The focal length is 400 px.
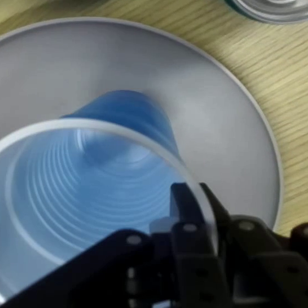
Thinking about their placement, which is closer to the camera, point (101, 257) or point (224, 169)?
point (101, 257)

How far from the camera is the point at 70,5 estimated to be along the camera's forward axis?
25.0cm

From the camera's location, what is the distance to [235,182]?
0.299m

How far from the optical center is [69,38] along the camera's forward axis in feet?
0.841

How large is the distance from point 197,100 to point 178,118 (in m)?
0.017

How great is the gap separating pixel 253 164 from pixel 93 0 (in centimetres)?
15.4

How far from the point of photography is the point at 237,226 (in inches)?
5.15

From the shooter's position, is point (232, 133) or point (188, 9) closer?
point (188, 9)

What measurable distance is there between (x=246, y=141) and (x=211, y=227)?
159 mm

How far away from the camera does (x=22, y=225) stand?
0.603 ft

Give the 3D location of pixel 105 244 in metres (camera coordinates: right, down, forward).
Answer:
(-0.014, 0.027, 0.118)

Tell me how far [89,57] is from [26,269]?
14.4 centimetres

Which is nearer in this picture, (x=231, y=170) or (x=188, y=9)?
(x=188, y=9)

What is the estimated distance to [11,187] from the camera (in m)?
0.178

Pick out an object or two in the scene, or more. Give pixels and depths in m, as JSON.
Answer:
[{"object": "blue plastic cup", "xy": [89, 193], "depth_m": 0.231}]

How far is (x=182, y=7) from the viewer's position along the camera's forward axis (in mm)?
251

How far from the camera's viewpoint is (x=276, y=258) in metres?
0.107

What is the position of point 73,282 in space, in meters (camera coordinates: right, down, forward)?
(-0.020, 0.033, 0.100)
